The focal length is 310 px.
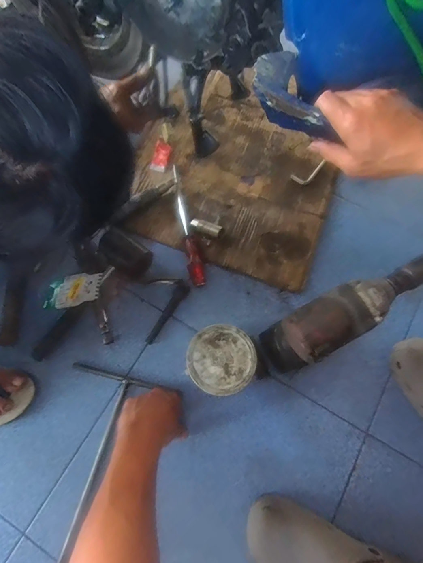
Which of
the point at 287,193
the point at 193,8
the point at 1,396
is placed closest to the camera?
the point at 193,8

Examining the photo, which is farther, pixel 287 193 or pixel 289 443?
pixel 287 193

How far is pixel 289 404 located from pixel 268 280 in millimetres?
225

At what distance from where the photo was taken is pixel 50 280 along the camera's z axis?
1.988ft

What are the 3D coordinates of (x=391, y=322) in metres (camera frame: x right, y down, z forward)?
(0.335, 0.077, 0.584)

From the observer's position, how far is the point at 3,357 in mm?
546

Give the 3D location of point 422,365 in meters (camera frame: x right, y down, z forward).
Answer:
(0.339, 0.135, 0.503)

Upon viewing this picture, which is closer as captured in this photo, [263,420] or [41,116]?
[41,116]

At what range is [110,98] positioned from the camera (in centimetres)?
48.2

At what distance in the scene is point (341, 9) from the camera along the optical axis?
33.1 centimetres

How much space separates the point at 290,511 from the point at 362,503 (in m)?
0.132

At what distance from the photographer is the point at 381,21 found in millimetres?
335

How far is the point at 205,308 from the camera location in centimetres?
59.5

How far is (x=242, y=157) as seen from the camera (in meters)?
0.698

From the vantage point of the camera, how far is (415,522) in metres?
0.487

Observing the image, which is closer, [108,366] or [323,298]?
[323,298]

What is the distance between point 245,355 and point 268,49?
0.453 m

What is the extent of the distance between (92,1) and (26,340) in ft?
1.736

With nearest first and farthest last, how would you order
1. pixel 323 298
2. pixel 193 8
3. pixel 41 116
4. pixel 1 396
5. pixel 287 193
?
pixel 41 116 → pixel 323 298 → pixel 193 8 → pixel 1 396 → pixel 287 193

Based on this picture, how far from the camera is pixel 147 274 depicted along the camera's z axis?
0.591m

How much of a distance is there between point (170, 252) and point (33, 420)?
37.7 centimetres

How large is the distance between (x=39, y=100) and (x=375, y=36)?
0.359 m

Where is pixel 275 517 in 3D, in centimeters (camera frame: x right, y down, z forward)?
(9.2, 33.9, 45.0)
